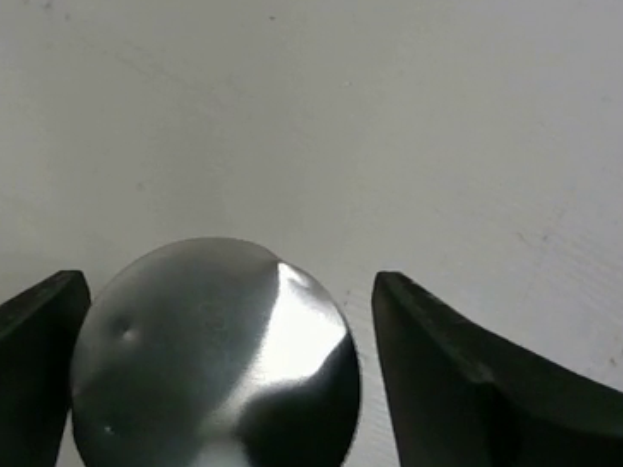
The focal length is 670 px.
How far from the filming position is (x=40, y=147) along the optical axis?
0.280 m

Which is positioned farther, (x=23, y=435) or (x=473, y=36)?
(x=473, y=36)

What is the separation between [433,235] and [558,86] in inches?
3.89

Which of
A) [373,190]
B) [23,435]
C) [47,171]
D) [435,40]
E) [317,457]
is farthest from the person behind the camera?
[435,40]

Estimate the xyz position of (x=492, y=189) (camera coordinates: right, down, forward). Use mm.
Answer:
(81, -20, 309)

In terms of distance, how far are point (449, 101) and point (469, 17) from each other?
4.6cm

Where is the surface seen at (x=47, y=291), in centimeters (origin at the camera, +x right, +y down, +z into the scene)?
(-5.1, 1.1, 12.6)

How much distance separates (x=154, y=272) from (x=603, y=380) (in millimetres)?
236

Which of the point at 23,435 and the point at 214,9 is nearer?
the point at 23,435

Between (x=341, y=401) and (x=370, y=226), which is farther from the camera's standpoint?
(x=370, y=226)

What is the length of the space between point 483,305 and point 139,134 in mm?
168

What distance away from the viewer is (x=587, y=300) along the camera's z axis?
1.002 feet

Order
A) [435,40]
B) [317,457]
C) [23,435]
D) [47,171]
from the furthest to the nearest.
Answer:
1. [435,40]
2. [47,171]
3. [317,457]
4. [23,435]

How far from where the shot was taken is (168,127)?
0.955ft

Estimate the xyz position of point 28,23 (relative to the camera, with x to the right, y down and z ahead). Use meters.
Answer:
(-0.129, -0.096, 0.291)

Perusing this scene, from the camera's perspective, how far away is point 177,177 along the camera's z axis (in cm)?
28.7

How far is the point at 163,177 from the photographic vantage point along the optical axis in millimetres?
286

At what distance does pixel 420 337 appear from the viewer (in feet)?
0.356

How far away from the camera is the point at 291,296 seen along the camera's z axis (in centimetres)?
13.2

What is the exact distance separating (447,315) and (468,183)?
202mm

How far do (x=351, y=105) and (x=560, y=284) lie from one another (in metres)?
0.122

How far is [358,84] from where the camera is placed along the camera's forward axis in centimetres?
31.0

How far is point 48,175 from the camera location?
0.912 feet
